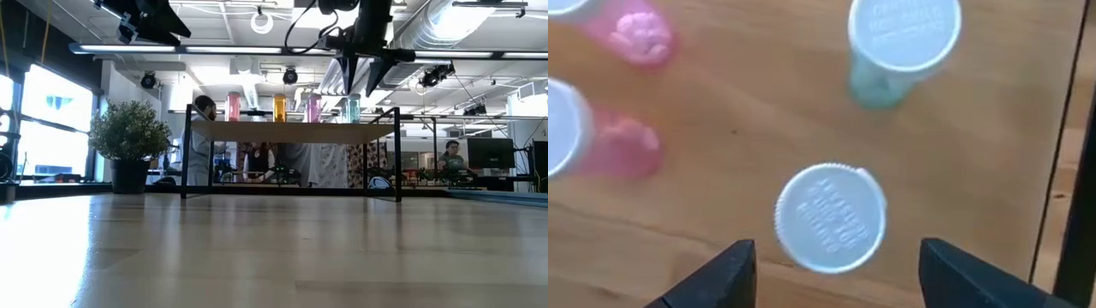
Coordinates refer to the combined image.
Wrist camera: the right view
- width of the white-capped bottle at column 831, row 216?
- 2.4 centimeters
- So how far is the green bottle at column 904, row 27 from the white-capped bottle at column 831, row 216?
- 4.8 centimeters
